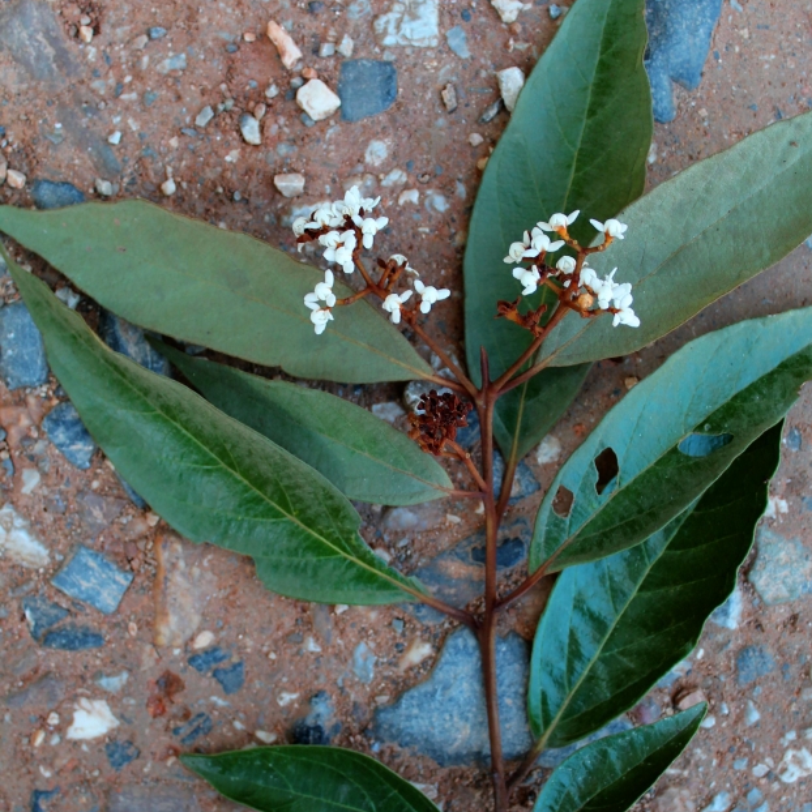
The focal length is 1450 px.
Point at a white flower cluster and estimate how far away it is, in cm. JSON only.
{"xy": [346, 252], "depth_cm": 23.2}
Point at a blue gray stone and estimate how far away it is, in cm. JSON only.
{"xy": [679, 31], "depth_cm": 26.5}
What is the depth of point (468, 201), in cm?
26.1
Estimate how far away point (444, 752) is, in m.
0.27
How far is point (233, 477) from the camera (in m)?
0.24
